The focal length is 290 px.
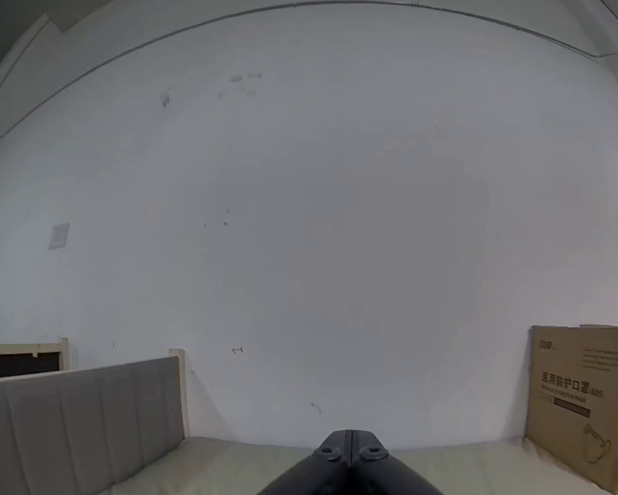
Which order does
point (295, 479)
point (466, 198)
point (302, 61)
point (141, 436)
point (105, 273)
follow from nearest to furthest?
point (295, 479) → point (141, 436) → point (466, 198) → point (105, 273) → point (302, 61)

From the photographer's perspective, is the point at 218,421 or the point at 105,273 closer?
the point at 218,421

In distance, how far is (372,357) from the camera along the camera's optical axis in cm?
104.8

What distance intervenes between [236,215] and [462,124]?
116.7 centimetres

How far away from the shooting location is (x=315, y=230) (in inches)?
48.03

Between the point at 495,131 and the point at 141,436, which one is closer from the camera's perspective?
the point at 141,436

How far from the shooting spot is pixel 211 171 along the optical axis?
139.0cm

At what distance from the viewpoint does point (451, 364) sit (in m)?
0.990

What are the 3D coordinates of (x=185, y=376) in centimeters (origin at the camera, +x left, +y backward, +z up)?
(56.6, -114.3, -54.3)

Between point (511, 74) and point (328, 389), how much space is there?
6.600 ft

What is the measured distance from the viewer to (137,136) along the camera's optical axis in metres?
1.579

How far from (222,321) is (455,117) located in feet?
4.808

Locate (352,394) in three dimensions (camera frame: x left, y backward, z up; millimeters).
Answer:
(-162, -1019, -566)

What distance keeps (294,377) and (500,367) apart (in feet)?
2.832

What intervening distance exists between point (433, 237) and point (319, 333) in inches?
24.03

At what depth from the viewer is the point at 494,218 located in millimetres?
1114

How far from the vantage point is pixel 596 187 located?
105.2 centimetres

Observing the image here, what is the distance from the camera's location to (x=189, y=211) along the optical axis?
1.349 meters

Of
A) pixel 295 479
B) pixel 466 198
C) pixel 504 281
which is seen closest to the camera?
pixel 295 479

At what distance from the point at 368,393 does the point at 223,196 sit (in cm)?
107.3

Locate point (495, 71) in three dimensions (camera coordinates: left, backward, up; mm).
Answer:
(-1032, -1326, 1124)

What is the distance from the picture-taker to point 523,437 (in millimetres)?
821

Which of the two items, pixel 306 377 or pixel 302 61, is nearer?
pixel 306 377
